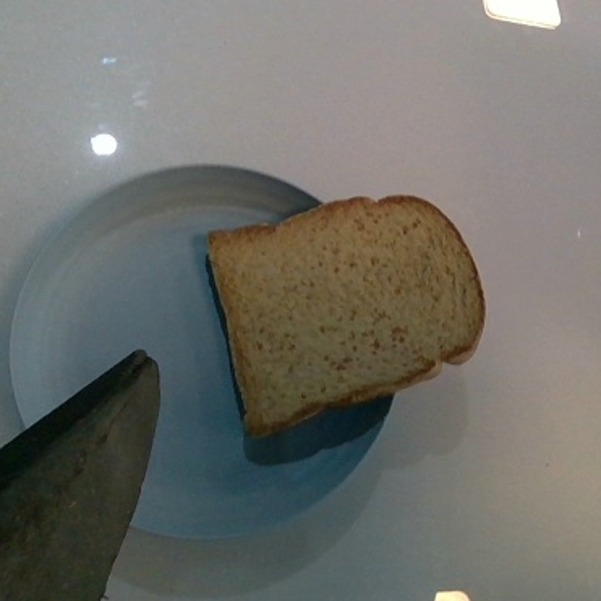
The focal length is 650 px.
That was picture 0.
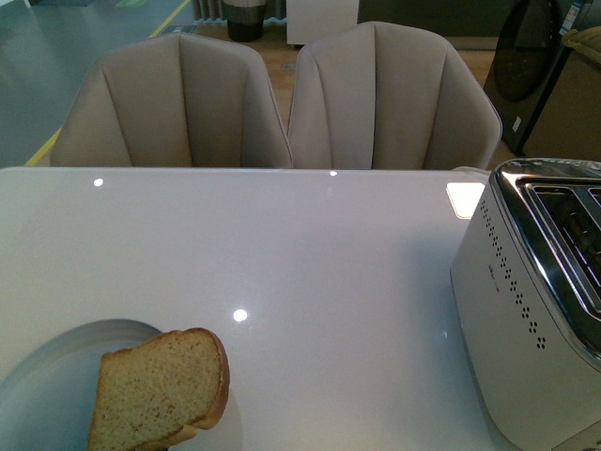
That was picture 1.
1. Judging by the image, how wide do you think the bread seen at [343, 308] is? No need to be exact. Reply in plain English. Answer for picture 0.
Somewhere near 14 cm.
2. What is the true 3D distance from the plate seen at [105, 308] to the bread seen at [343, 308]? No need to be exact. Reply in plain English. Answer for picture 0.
About 12 cm.
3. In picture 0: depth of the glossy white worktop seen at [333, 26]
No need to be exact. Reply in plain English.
I'd estimate 49 cm.
